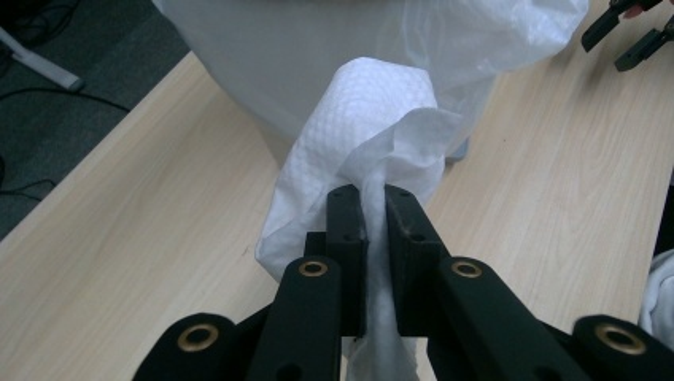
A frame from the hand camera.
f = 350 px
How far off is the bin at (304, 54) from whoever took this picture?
About 18.9cm from the camera.
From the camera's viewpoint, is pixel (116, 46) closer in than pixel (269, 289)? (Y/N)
N
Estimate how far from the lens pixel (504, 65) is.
I'd estimate 16.7cm.
